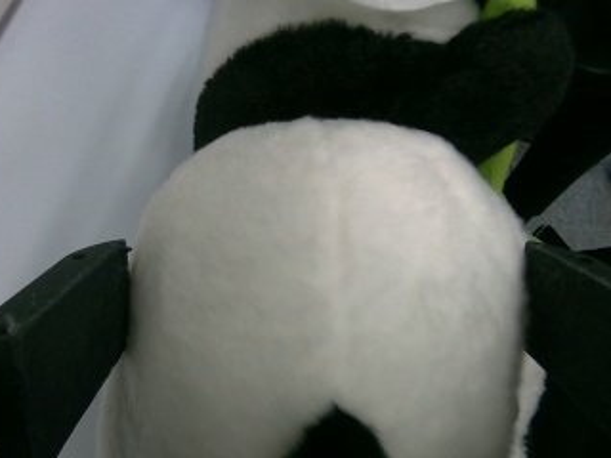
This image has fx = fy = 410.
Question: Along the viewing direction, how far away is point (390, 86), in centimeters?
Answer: 12.3 centimeters from the camera.

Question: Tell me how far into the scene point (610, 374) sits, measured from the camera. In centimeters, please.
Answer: That's 7.3 centimeters.

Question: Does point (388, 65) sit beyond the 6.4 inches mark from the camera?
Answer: No

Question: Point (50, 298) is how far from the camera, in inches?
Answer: The depth is 2.5 inches.

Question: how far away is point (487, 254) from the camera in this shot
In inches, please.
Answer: 3.7 inches.

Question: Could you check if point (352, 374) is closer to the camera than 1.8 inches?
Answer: No

